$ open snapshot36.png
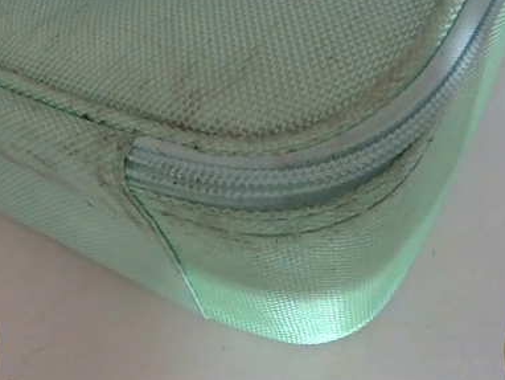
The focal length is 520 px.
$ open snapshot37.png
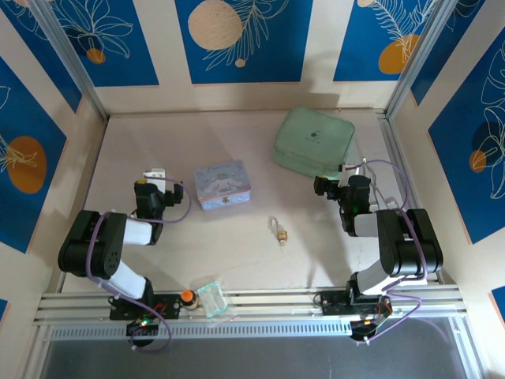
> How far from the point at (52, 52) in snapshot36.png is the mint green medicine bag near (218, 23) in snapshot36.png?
3.9 centimetres
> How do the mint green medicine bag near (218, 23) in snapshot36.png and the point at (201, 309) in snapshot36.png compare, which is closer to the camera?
The mint green medicine bag near (218, 23) in snapshot36.png
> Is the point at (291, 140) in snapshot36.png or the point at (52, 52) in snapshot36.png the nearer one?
The point at (291, 140) in snapshot36.png
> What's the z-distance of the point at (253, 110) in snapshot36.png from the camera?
9.3 centimetres
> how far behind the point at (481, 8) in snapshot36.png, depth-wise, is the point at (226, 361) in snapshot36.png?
5.8 centimetres
